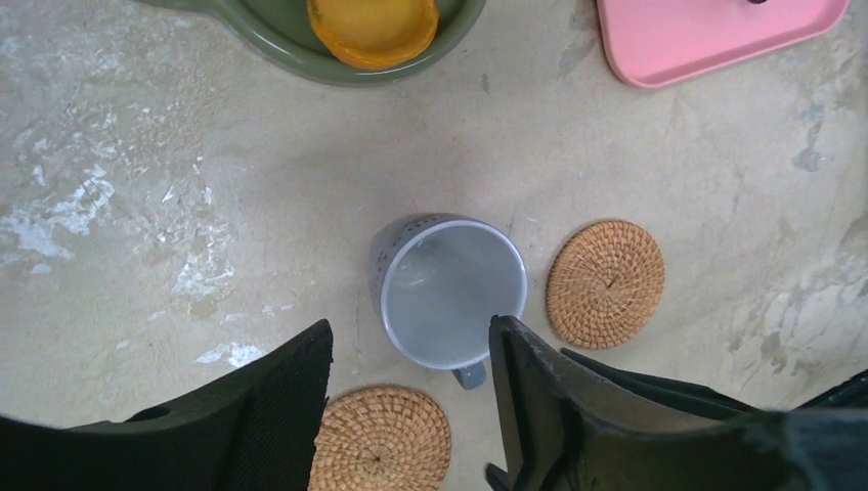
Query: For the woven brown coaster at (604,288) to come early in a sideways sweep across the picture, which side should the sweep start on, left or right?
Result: Right
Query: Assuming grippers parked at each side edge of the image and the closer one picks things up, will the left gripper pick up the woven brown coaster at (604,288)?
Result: No
